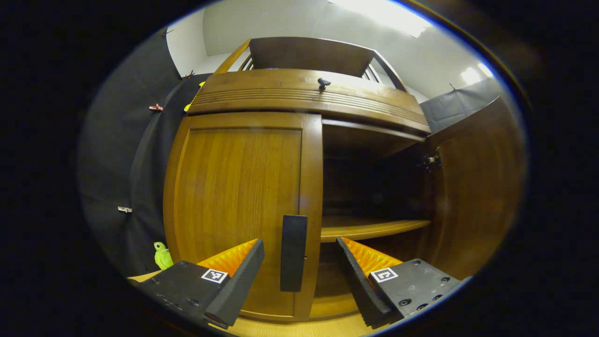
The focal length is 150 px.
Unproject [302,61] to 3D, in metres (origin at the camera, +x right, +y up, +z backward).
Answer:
(0.023, 0.619, -0.559)

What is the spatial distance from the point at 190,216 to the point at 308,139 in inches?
9.41

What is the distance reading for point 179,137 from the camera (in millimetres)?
210

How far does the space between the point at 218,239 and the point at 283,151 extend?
186mm

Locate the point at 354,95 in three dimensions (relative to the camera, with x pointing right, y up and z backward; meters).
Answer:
(0.116, 0.171, -0.252)

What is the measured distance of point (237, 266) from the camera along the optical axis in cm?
8.9

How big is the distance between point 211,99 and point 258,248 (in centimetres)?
30.4

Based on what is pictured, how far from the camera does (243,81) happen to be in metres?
0.253

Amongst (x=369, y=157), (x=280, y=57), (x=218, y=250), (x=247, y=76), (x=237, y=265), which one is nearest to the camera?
(x=237, y=265)

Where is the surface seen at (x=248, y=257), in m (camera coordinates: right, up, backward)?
(-0.043, -0.087, -0.106)

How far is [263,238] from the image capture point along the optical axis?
0.630ft

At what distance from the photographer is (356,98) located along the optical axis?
250mm

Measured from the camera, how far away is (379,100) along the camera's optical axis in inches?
10.00

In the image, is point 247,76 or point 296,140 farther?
point 247,76

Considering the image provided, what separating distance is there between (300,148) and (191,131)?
204 millimetres

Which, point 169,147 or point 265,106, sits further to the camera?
point 169,147

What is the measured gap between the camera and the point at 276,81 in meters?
0.254

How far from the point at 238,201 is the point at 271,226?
0.204 ft

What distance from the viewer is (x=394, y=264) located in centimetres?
7.2

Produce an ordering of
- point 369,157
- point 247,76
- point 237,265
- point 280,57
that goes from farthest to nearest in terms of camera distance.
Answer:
point 280,57
point 369,157
point 247,76
point 237,265

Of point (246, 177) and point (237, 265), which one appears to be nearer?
point (237, 265)

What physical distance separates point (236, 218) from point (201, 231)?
7.2 cm

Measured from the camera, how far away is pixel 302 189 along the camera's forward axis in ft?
0.680
